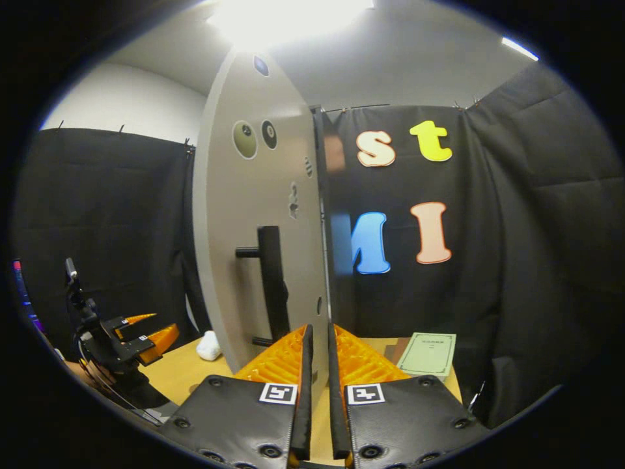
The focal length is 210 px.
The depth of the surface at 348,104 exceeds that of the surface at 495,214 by fifty centimetres.
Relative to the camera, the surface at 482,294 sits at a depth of fifty-two centimetres.
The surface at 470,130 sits fifty-one centimetres from the camera.
